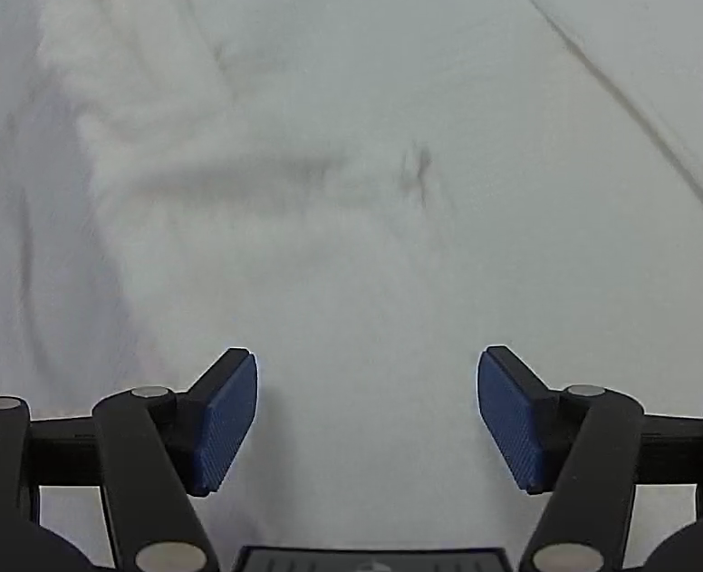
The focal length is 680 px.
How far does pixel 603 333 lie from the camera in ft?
0.753

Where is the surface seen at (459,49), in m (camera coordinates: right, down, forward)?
(0.048, -0.104, 0.285)

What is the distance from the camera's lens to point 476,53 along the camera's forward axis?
11.19 inches

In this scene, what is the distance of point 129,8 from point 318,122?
9.9 cm

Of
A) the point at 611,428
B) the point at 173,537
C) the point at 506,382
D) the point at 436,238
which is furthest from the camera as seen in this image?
the point at 436,238

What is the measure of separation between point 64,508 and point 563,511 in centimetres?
17.4

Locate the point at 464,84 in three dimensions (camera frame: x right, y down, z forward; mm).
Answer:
(48, -85, 277)

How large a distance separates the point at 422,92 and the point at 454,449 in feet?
0.494

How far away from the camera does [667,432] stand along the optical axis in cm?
9.2

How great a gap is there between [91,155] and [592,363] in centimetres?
18.7

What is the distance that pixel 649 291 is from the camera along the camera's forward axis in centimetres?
23.8

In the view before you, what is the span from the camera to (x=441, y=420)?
20.0 cm

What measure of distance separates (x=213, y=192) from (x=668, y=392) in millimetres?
170

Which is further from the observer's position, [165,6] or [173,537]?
[165,6]

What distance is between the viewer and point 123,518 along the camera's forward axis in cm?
7.0

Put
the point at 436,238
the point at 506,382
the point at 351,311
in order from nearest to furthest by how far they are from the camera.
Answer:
the point at 506,382 → the point at 351,311 → the point at 436,238

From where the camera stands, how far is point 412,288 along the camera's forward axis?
22.3 centimetres

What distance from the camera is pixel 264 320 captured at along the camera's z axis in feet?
0.674

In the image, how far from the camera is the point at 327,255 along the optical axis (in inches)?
8.65

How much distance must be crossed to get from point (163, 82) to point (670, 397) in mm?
215

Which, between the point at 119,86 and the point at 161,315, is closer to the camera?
the point at 161,315

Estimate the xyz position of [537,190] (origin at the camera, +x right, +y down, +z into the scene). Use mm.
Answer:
(73, -36, 256)

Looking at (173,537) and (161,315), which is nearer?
(173,537)
